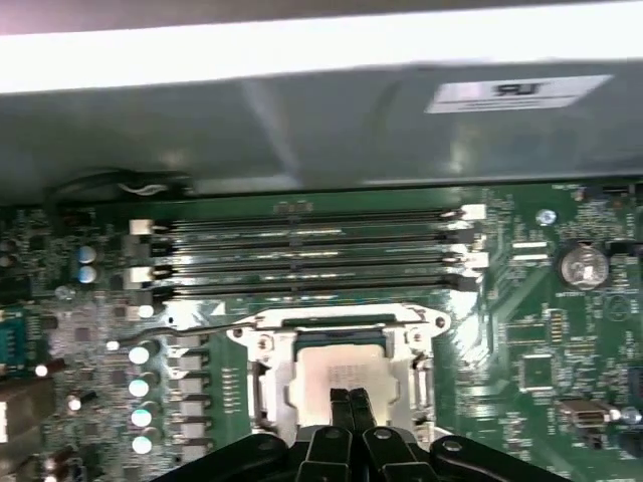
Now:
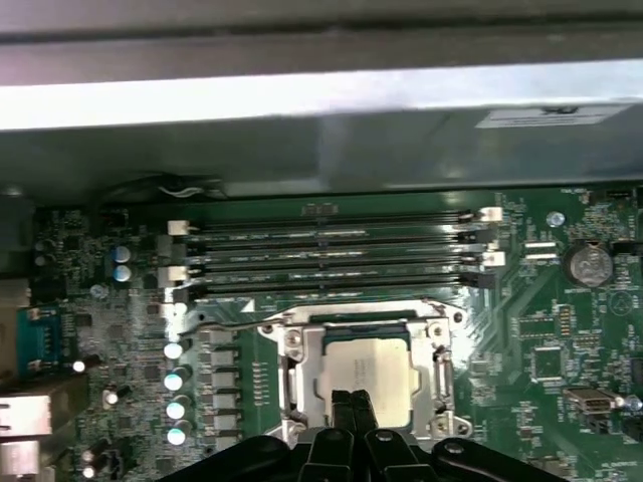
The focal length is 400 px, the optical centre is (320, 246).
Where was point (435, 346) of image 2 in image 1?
[415, 353]
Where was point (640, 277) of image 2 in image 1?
[639, 280]
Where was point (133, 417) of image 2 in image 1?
[99, 423]
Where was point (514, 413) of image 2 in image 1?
[501, 424]
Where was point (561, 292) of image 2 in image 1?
[552, 296]
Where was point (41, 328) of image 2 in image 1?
[5, 331]
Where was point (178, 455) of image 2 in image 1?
[145, 464]
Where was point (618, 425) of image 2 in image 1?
[614, 439]
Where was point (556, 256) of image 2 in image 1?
[546, 257]
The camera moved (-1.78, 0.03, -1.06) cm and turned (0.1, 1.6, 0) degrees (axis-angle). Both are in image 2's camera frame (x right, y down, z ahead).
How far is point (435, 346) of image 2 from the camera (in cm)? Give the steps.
Match in image 1: (415, 353)
Lens distortion: small
With the camera's turn undone = (415, 353) rotated by (-0.1, -1.6, 0) degrees = (403, 353)
Parallax in x = 403 - 435 = -32 px
Pixels from centre = 403 - 320 = 83 px
Depth = (focal length * move right - pixels from centre * move ahead) / parallax = (400 * (-1.78) - 83 * (-1.06)) / (-32) = (-712 - (-87.98)) / (-32) = -624.02 / (-32) = 19.5 cm
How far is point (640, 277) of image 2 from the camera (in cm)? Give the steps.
Match in image 1: (639, 280)
Lens distortion: small
With the camera's turn undone = (639, 280) rotated by (-0.1, -1.6, 0) degrees = (621, 280)
Parallax in x = 621 - 640 = -19 px
Pixels from centre = 621 - 320 = 301 px
Depth = (focal length * move right - pixels from centre * move ahead) / parallax = (400 * (-1.78) - 301 * (-1.06)) / (-19) = (-712 - (-319.06)) / (-19) = -392.94 / (-19) = 20.7 cm
